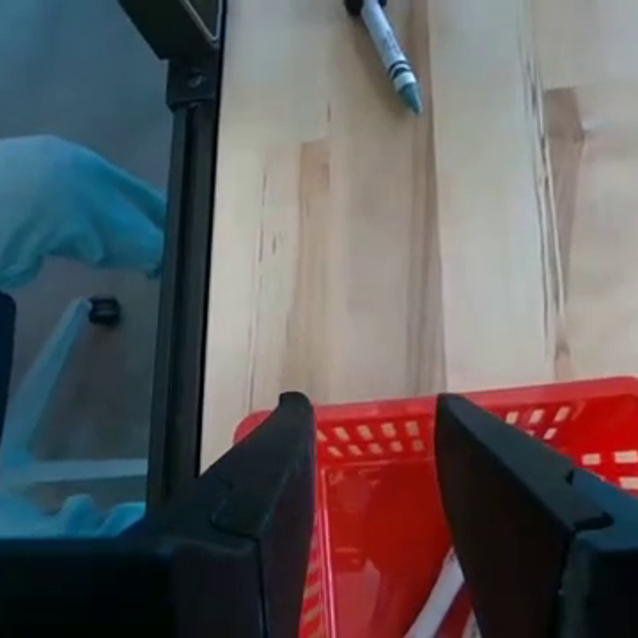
(1) Is the gripper more to the left than the red tray located at (x=601, y=442) is? Reply YES or NO.
Solution: YES
(2) In this wrist-cam shot, should you move up or down to point straight at the red tray located at (x=601, y=442)?
Solution: down
